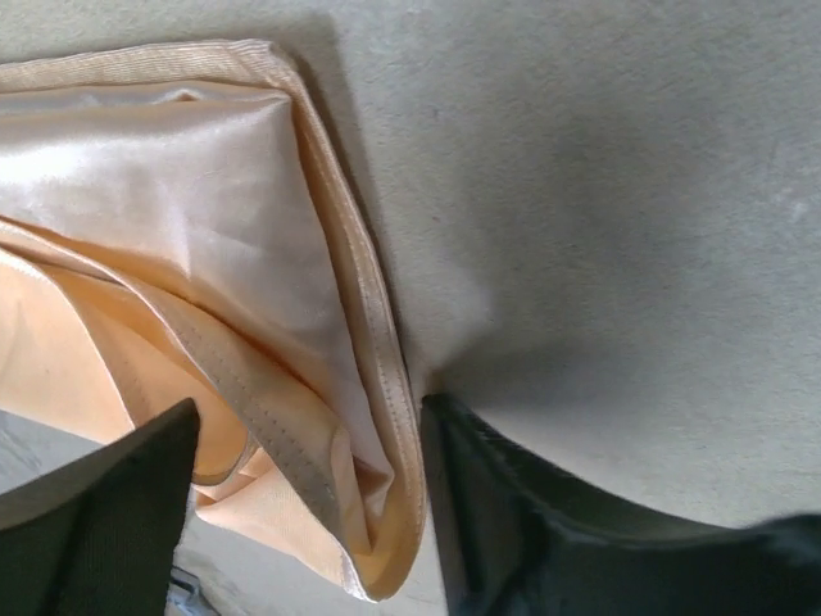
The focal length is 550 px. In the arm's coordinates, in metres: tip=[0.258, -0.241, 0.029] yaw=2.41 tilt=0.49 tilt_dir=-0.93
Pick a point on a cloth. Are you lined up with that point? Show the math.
Cloth: at (81, 223)
Spot straight below the gripper: (347, 366)
Error right in the image ≈ -0.066 m
Error up in the image ≈ 0.040 m
Image right, in the arm's axes = (cos(yaw), sin(yaw)) = (cos(2.41), sin(2.41)) = (-0.744, 0.668)
Image up, in the arm's axes = (-sin(yaw), cos(yaw)) = (-0.668, -0.744)
Move = error right × image right + error up × image up = -0.066 × (-0.744, 0.668) + 0.040 × (-0.668, -0.744) = (0.022, -0.074) m
Goal = tip + move = (0.258, -0.241) + (0.022, -0.074) = (0.280, -0.315) m
Distance to move = √(0.022² + (-0.074)²) = 0.077 m
Lined up (within 0.02 m)? 0.077 ≥ 0.02, so no
